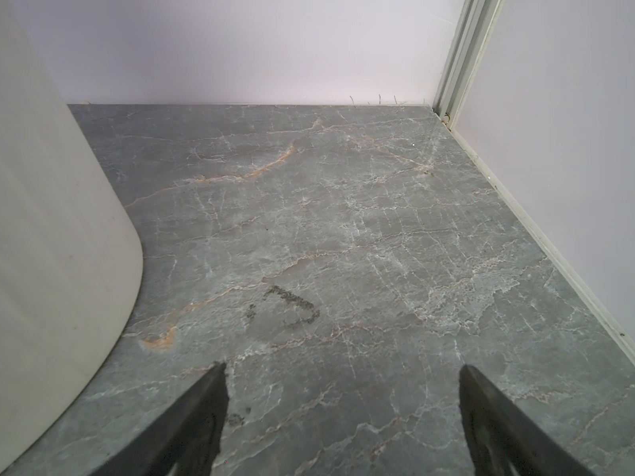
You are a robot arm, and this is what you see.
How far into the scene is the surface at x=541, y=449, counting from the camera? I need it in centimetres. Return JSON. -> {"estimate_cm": 5.7}
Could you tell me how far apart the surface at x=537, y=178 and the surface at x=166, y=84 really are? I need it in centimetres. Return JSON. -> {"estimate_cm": 47.4}
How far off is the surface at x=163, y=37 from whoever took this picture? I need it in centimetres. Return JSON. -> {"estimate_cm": 34.3}
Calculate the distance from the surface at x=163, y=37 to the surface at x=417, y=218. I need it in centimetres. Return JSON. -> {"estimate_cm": 37.1}
